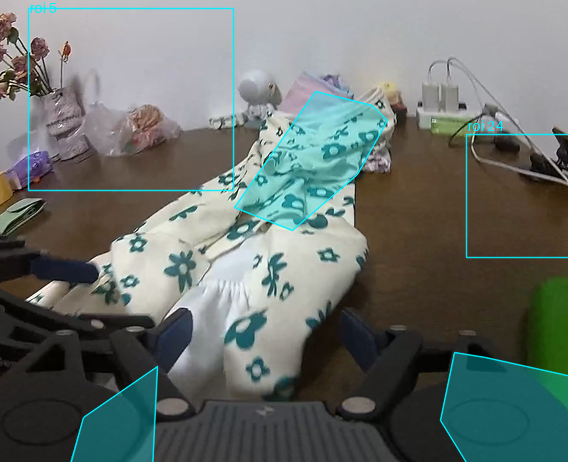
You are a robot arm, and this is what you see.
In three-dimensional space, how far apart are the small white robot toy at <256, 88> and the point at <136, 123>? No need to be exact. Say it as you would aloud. twelve inches
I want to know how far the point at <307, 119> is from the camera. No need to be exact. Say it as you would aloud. seventeen inches
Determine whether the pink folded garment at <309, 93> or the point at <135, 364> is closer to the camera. the point at <135, 364>
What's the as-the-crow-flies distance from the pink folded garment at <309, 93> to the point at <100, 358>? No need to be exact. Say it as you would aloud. twenty-three inches
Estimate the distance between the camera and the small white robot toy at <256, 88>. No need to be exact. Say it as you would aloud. twenty-five inches
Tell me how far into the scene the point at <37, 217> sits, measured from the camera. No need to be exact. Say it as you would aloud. eighteen inches
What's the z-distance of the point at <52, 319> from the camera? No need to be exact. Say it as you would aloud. five inches
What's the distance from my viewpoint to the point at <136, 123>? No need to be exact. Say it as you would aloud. twenty-six inches
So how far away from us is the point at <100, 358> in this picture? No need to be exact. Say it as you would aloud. three inches
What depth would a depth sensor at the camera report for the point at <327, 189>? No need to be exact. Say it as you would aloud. fourteen inches
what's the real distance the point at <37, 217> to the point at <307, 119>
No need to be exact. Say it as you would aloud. twenty inches
